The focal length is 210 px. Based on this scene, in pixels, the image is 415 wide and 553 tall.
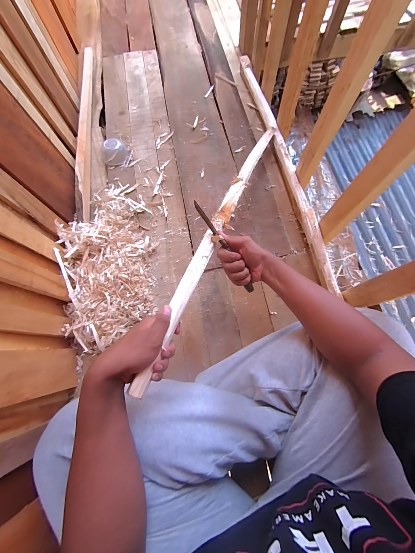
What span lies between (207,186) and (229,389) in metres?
0.588

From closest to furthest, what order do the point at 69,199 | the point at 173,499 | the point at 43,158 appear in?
the point at 173,499
the point at 43,158
the point at 69,199

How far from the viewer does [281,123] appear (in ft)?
2.302

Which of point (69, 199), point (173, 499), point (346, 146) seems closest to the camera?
point (173, 499)

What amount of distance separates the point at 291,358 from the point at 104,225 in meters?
0.585

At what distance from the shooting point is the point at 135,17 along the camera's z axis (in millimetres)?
1029

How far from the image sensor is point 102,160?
2.484 feet

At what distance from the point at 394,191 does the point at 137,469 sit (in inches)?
65.50

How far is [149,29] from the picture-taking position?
3.276 feet

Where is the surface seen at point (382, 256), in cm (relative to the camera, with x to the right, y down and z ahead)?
(94.4, -10.8, 116.0)

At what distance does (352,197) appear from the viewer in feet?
1.499

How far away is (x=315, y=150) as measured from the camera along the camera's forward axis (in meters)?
0.556

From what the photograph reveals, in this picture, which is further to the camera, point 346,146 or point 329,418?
point 346,146

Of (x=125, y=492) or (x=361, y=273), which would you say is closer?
(x=125, y=492)

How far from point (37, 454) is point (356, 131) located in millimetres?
1833

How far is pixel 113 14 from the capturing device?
3.447ft

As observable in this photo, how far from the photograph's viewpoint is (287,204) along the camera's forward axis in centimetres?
66.9

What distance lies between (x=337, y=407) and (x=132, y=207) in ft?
2.311

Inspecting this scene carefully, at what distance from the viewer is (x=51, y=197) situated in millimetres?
591

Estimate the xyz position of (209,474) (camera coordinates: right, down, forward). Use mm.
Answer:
(4, 308, 335)

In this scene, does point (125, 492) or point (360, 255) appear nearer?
point (125, 492)

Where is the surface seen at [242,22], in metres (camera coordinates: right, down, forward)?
(0.140, -1.010, 0.854)

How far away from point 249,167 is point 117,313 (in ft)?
1.684
